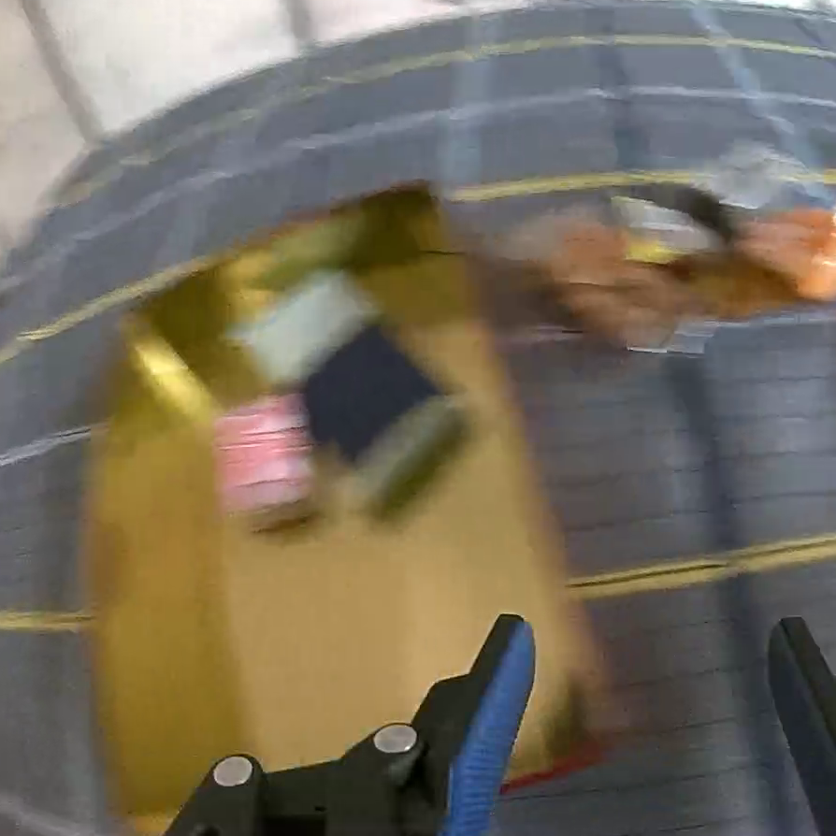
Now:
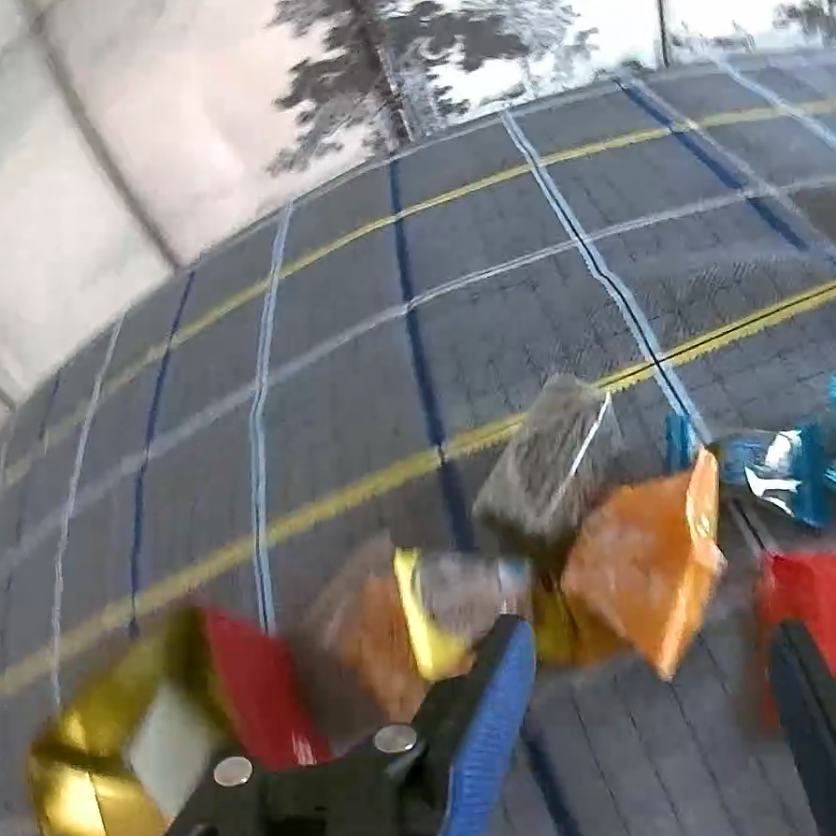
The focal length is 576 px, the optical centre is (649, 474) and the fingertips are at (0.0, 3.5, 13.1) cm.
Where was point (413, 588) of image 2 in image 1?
[627, 215]
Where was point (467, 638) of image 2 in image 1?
[668, 248]
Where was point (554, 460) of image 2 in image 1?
[747, 179]
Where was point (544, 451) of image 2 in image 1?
[739, 174]
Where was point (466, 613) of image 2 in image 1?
[670, 236]
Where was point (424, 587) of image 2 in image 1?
[637, 215]
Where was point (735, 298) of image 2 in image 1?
out of view
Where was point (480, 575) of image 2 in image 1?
[681, 223]
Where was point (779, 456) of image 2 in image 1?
out of view
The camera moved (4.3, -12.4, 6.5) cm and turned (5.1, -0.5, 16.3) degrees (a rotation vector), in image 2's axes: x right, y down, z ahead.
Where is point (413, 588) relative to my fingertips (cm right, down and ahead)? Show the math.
In image 1: (627, 215)
Lens distortion: too large to triangulate
Estimated depth ≈ 17.7 cm
Right of the camera ≈ -7.8 cm
Down from the camera ≈ 3.8 cm
Offset = (right, down, depth) - fingertips = (-7.8, 3.8, 17.7) - (0.0, 3.5, 13.1) = (-7.8, 0.3, 4.6) cm
If I closed now, would that point be between the fingertips? no
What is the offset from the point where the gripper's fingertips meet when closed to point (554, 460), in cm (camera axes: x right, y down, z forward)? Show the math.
In image 1: (747, 179)
Lens distortion: too large to triangulate
Estimated depth ≈ 19.8 cm
Right of the camera = (x - centre x) · depth / focal length = (554 - 649) · 19.8 / 576 = -3.3 cm
Down from the camera = (y - centre y) · depth / focal length = (460 - 474) · 19.8 / 576 = -0.5 cm
Offset = (right, down, depth) - fingertips = (-3.3, -0.5, 19.8) - (0.0, 3.5, 13.1) = (-3.3, -4.0, 6.7) cm
If I closed now, would that point be between the fingertips? no
